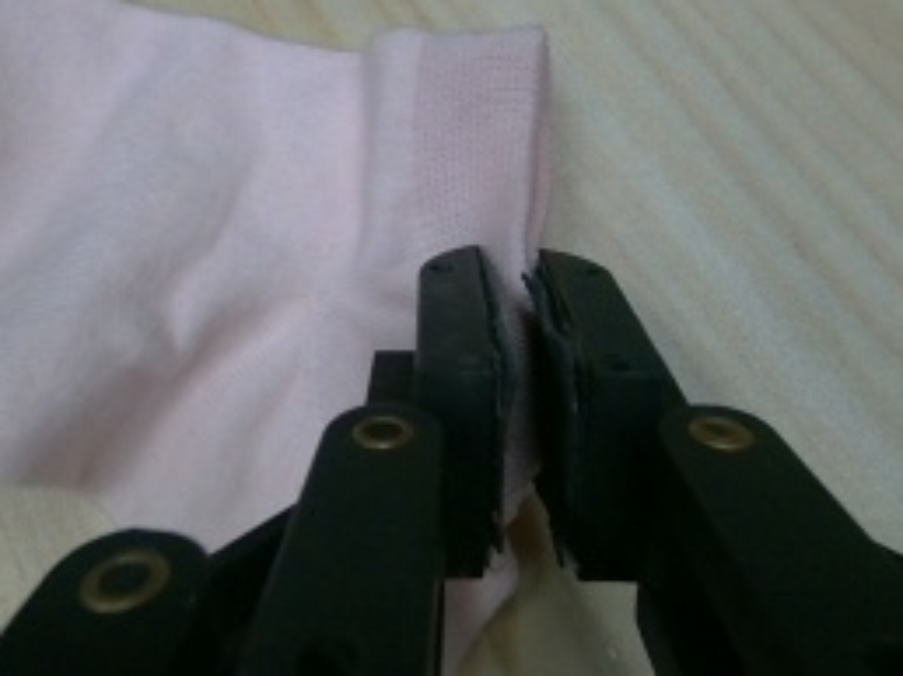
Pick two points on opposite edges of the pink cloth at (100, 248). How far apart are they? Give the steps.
Real size ≈ 7.0 cm
Edge pixels: (60, 486), (141, 10)
Size in pixels = √((141 - 60)² + (486 - 10)²) = 483 px
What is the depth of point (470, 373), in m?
0.075
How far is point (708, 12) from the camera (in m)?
0.127
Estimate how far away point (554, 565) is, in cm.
9.8
